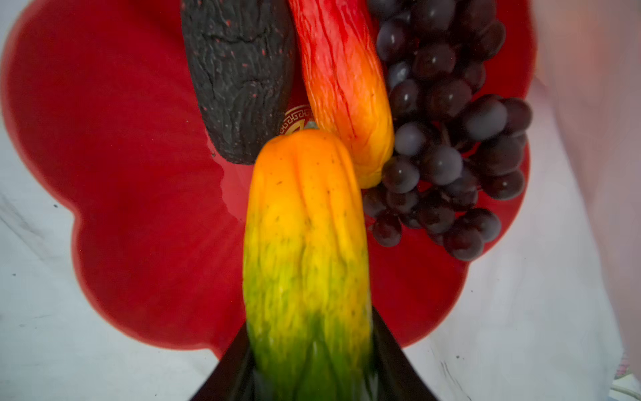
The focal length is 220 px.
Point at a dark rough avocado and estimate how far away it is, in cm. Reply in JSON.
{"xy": [239, 35], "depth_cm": 9.1}
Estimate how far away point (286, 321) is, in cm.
6.3
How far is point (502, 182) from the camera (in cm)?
10.7
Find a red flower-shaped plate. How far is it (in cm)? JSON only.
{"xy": [105, 127], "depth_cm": 10.9}
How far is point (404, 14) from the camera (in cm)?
10.4
